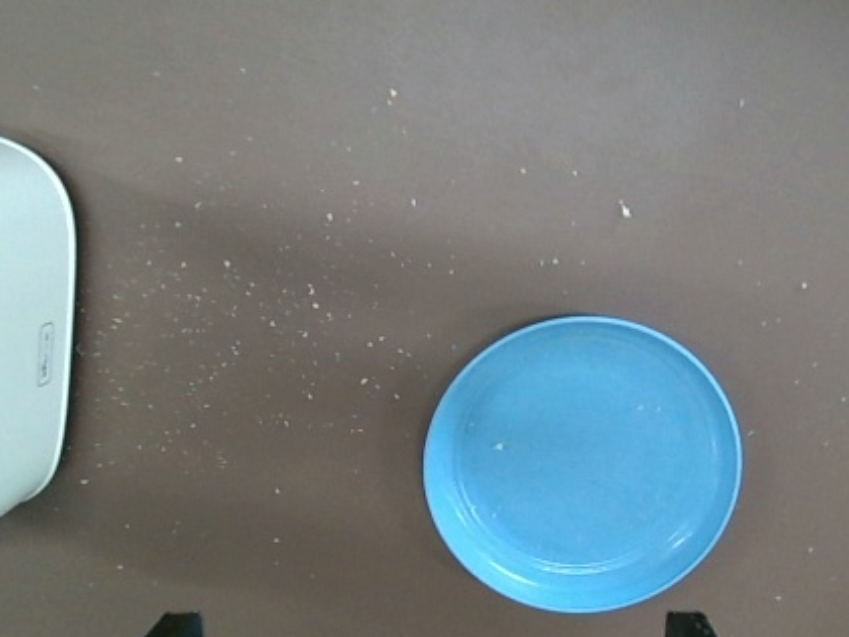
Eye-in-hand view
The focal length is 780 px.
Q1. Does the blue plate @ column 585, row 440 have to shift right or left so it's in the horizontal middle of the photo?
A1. left

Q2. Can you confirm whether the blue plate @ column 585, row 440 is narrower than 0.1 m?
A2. no

